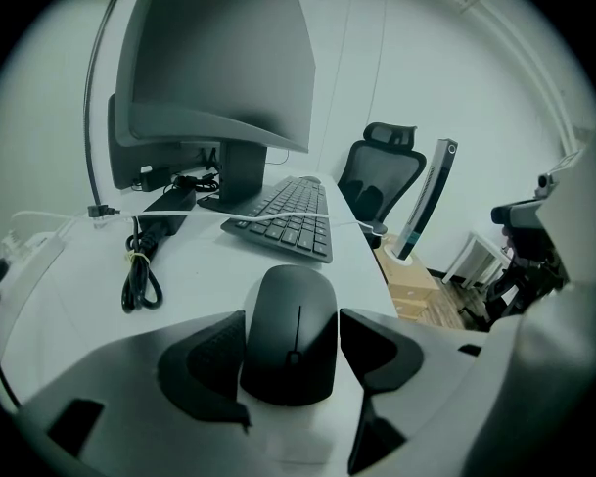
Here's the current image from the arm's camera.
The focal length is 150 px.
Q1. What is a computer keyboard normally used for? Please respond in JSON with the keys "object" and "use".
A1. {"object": "computer keyboard", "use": "typing text and entering commands into a computer"}

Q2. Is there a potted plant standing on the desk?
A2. No, there is not.

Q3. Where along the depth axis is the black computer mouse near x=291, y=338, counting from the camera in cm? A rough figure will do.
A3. 9

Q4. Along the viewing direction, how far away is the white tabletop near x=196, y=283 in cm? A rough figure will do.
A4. 12

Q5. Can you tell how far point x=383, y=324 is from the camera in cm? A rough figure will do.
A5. 7

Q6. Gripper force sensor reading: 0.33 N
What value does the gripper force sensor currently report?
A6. The gripper force sensor reports 0.33 N.

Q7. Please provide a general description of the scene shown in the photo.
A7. The photo shows a white desk holding a monitor, a keyboard, a computer mouse and several cables, with the jaws of a gripper positioned on either side of the mouse. In the background, there is a dark office chair, a light wooden cabinet and pale walls.

